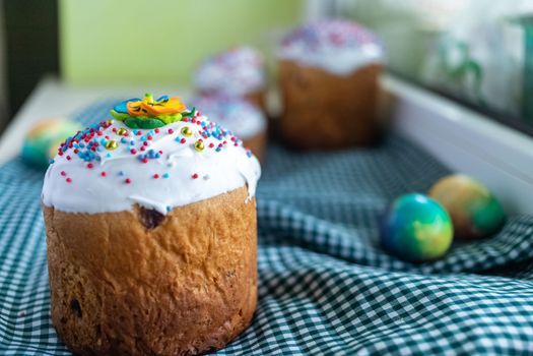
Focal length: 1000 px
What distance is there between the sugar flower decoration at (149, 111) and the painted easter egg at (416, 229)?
19.8cm

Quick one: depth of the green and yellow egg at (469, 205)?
64.4cm

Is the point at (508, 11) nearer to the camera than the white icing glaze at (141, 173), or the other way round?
the white icing glaze at (141, 173)

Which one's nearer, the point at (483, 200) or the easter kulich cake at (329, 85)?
the point at (483, 200)

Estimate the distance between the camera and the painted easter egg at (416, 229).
62.1cm

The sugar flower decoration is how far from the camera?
51.6cm

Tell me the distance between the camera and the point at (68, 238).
49.8cm

